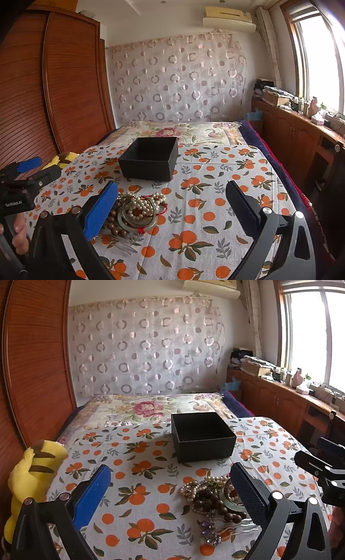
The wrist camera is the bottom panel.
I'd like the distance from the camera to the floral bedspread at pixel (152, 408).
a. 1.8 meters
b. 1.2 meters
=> b.
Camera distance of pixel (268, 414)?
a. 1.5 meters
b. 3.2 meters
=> a.
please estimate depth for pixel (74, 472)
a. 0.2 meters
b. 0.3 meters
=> b.
